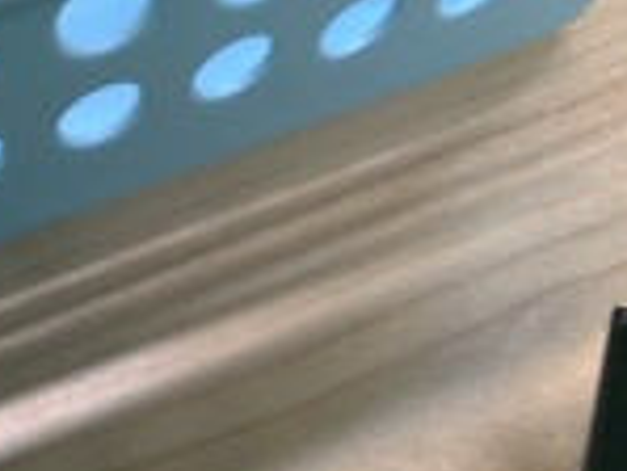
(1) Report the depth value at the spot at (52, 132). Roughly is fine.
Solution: 9 centimeters
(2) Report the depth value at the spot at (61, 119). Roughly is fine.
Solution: 9 centimeters
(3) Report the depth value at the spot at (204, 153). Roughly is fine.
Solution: 11 centimeters
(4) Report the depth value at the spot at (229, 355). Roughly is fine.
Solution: 11 centimeters
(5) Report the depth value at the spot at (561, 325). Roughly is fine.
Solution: 12 centimeters
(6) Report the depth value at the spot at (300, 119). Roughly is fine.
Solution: 12 centimeters
